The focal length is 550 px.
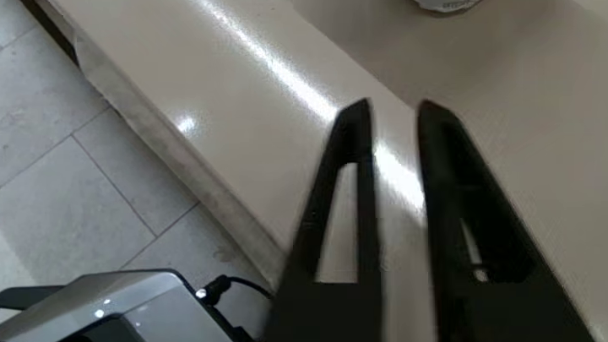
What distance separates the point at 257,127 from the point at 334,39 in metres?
0.039

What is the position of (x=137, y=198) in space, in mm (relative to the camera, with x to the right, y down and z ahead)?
(-327, 52, 1119)

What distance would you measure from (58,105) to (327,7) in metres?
1.188

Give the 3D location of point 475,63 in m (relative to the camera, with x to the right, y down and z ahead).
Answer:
(0.052, -0.033, 0.163)

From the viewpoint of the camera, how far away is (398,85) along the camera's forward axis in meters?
0.163

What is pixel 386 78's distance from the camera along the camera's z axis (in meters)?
0.165

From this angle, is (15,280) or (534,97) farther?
(15,280)

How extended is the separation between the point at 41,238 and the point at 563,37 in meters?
1.148

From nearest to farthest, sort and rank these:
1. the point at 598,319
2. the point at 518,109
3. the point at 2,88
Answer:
the point at 598,319
the point at 518,109
the point at 2,88

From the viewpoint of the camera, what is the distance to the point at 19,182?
118.5cm

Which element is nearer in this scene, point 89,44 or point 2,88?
point 89,44

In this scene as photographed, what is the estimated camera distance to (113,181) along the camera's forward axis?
3.743 feet

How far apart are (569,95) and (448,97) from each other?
0.035 meters

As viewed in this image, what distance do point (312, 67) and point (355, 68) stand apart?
0.044 ft

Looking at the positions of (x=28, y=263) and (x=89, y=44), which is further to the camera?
(x=28, y=263)

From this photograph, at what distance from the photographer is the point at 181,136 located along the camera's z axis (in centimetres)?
16.7

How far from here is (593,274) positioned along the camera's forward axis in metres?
0.133

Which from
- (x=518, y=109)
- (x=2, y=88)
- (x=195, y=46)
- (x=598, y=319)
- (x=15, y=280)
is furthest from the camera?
(x=2, y=88)

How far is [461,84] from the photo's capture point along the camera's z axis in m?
0.161

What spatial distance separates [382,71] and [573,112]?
2.26 inches

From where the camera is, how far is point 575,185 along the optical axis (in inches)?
5.62

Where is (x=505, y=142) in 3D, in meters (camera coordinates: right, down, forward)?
(0.057, -0.008, 0.151)

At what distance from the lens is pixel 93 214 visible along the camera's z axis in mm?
1125
